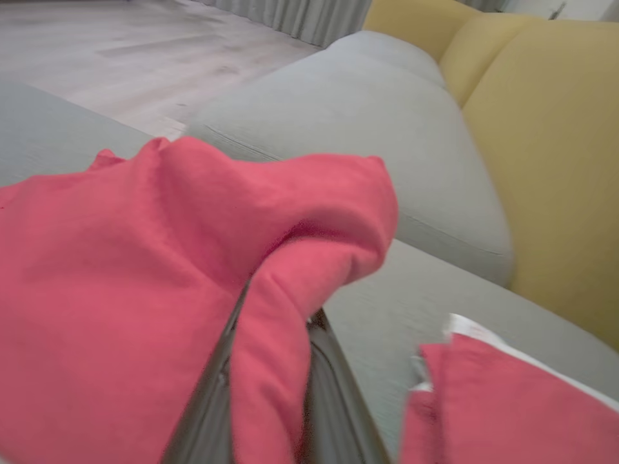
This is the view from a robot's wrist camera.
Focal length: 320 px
Seen from the camera, of the surface at [62, 215] and the surface at [360, 39] the further one is the surface at [360, 39].
The surface at [342, 259] appears at a camera distance of 87 millimeters.
The photo places the surface at [514, 62] at a depth of 1036 millimeters.
Checking the surface at [185, 178] against the surface at [445, 357], the farther from the camera turns out to be the surface at [445, 357].
Relative to the camera, the surface at [340, 181] sits at a depth of 97 millimeters.
